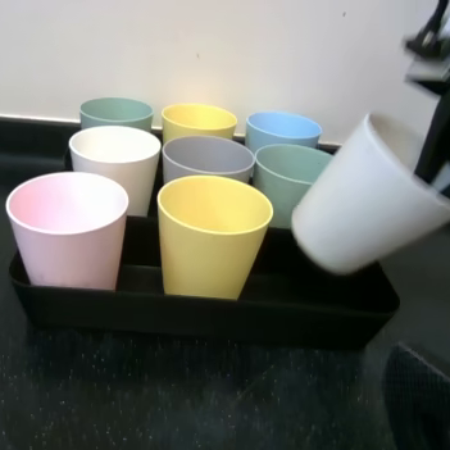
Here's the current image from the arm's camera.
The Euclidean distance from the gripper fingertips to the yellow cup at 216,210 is 22.8 centimeters.
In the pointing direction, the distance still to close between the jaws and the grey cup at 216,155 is 30.1 centimeters.
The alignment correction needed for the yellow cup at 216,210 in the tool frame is 2.4 centimeters to the right and 5.2 centimeters down.
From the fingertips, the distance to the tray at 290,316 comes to 19.6 centimeters.
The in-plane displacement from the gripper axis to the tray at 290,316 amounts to 7.2 centimeters to the right and 9.7 centimeters down.
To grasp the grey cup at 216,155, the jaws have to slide right.
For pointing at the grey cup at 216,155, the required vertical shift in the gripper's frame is down.
